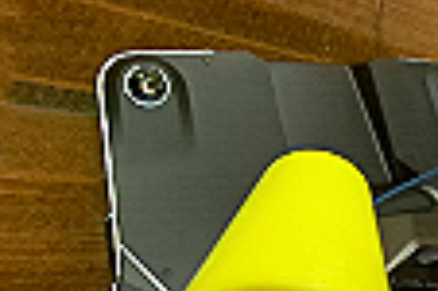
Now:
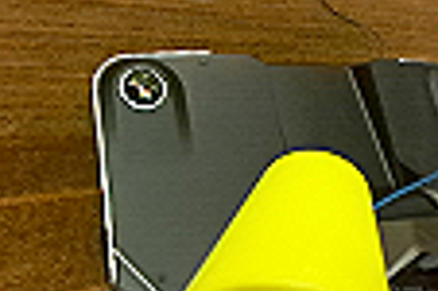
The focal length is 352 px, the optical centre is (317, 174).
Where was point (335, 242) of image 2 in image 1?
on the gripper
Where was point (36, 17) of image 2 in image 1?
out of view
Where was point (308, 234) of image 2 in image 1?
on the gripper
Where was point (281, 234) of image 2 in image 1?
on the gripper
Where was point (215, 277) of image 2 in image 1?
on the gripper
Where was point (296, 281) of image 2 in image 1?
on the gripper
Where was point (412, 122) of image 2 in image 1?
on the gripper
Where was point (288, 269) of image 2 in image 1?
on the gripper
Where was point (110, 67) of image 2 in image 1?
on the gripper
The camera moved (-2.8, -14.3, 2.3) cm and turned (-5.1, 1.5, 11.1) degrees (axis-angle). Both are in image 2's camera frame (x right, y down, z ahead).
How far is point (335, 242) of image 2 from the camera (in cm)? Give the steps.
In image 1: it moves with the camera, so can't triangulate
Depth by eye ≈ 12.0 cm
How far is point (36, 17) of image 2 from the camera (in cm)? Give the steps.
In image 1: out of view, so can't triangulate
Depth by eye ≈ 52.4 cm
